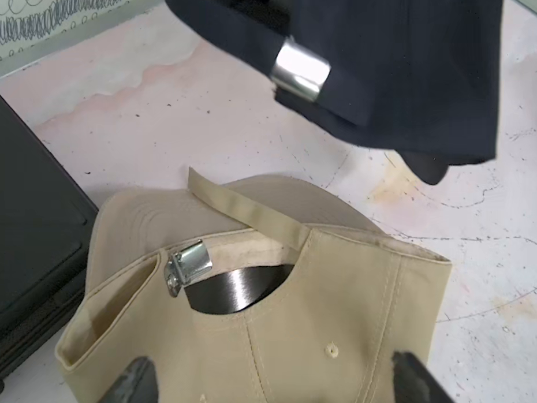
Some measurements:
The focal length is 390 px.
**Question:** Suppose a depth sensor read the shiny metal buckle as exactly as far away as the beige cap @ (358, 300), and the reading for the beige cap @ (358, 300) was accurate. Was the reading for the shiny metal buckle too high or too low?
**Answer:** too high

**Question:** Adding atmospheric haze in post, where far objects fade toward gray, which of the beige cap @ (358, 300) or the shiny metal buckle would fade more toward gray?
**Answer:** the beige cap

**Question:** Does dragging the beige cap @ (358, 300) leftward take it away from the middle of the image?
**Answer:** no

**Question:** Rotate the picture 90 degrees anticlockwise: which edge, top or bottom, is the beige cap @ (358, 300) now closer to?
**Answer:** top

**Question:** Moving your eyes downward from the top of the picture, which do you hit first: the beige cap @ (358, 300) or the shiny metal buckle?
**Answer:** the shiny metal buckle

